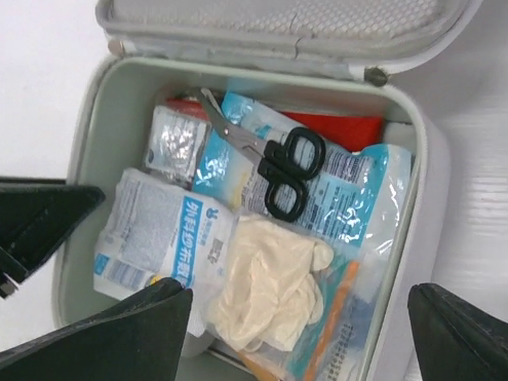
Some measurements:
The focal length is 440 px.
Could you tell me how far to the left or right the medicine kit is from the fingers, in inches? Just about 0.2 inches left.
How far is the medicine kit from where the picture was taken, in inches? 9.4 inches.
